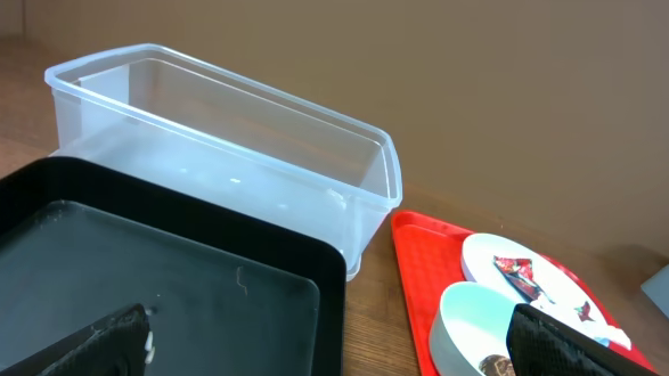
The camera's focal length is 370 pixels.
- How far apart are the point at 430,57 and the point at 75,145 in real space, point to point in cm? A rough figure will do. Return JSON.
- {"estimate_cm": 45}
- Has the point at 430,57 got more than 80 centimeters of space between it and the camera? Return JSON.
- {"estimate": false}
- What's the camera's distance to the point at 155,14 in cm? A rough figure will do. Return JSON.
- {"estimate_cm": 55}
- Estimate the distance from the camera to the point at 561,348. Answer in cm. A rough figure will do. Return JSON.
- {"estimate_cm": 7}
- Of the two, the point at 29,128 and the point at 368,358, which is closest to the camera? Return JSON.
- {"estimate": "point at 368,358"}
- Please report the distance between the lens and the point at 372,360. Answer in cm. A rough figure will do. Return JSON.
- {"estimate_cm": 30}
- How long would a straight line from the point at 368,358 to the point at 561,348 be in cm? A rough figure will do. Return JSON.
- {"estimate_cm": 25}
